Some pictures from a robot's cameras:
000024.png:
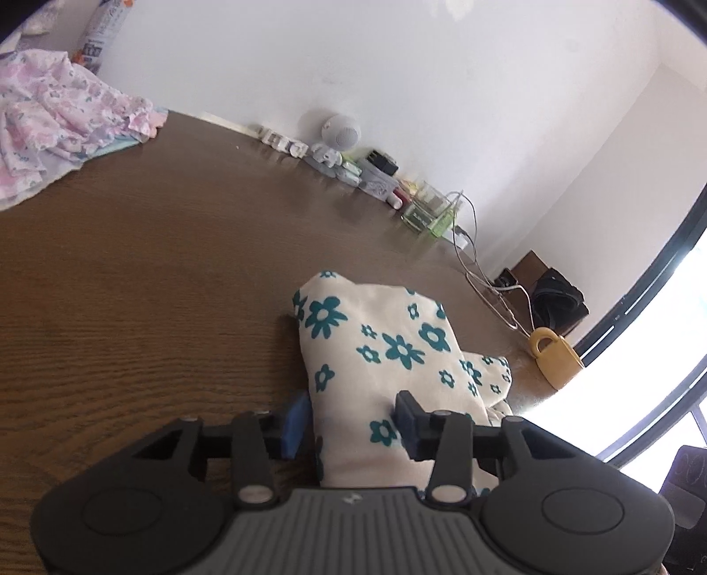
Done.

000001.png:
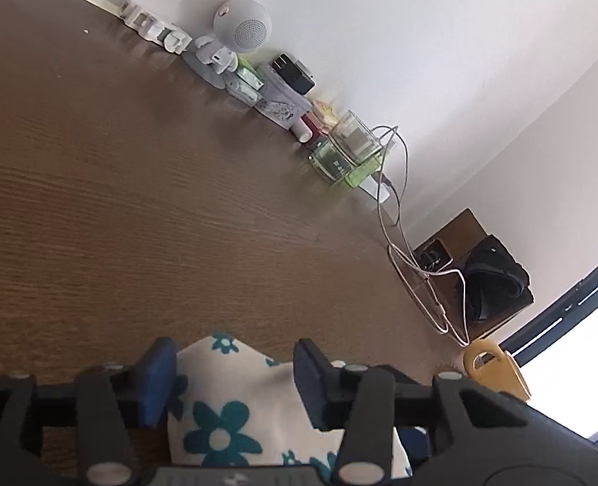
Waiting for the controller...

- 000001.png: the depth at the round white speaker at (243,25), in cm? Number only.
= 53.7
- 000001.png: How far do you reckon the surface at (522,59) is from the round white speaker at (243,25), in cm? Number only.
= 97.7
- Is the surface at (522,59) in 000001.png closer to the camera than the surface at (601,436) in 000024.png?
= Yes
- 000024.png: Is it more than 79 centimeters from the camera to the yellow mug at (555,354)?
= No
